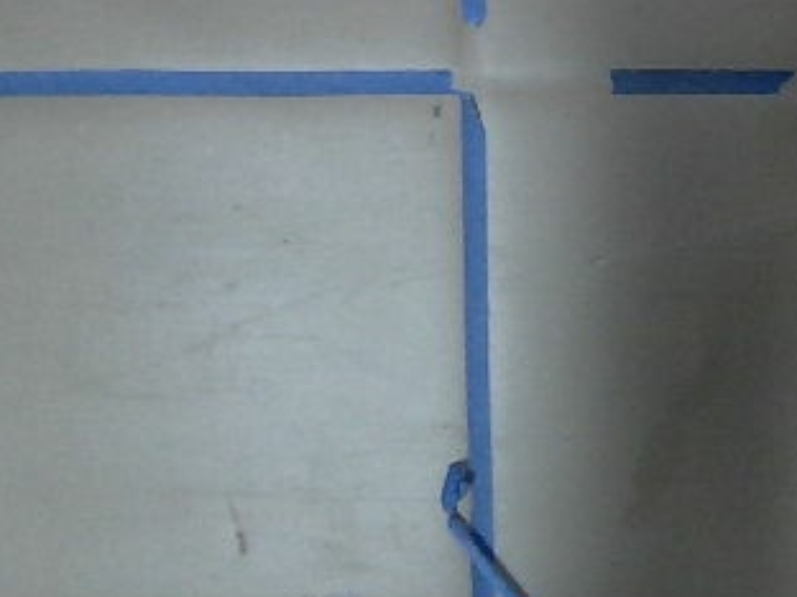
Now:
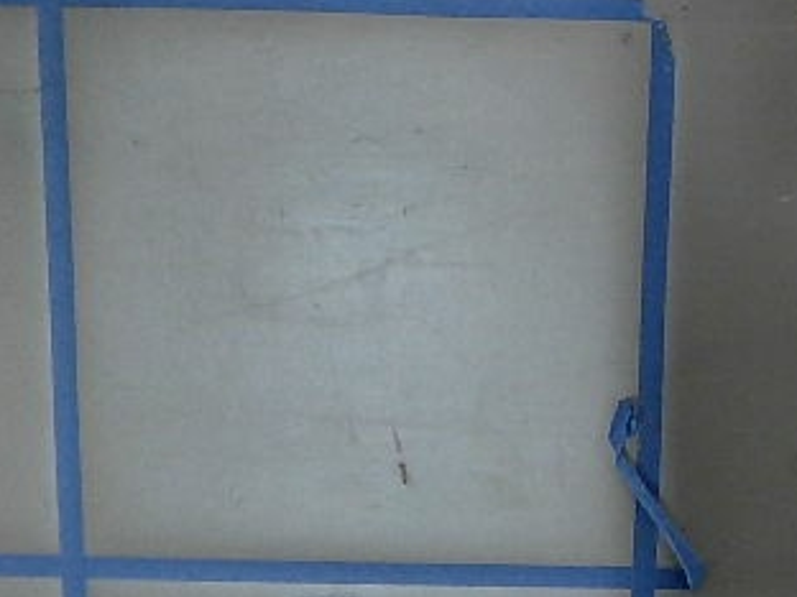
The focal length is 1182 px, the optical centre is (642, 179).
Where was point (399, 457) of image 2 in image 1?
[236, 527]
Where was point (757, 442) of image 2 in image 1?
[587, 499]
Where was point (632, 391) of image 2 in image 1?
[462, 454]
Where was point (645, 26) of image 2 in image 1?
[454, 99]
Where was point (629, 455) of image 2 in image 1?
[462, 516]
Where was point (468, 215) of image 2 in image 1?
[291, 288]
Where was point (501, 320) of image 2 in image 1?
[329, 389]
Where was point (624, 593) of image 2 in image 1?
out of view
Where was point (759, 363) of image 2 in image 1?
[585, 422]
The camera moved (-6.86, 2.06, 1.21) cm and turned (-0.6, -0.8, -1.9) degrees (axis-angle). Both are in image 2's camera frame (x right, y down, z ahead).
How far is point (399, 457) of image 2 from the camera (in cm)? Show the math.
Same point in image 1: (236, 527)
Lens distortion: small
Without the rotation = (236, 527) rotated by (0.6, 0.8, 1.9) degrees = (245, 499)
Shift in x = 245 − 399 = -154 px
Pixels from centre = 245 − 642 = -397 px
Depth = (focal length × move right − pixels from centre × move ahead) / shift = (1182 × (-6.86) − (-397) × 1.21) / (-154) = (-8108.52 − (-480.37)) / (-154) = -7628.15 / (-154) = 49.5 cm
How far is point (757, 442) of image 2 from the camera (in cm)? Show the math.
Same point in image 1: (587, 499)
Lens distortion: small
Without the rotation = (587, 499) rotated by (0.6, 0.8, 1.9) degrees = (593, 484)
Shift in x = 593 − 757 = -164 px
Pixels from centre = 593 − 642 = -49 px
Depth = (focal length × move right − pixels from centre × move ahead) / shift = (1182 × (-6.86) − (-49) × 1.21) / (-164) = (-8108.52 − (-59.29)) / (-164) = -8049.23 / (-164) = 49.1 cm
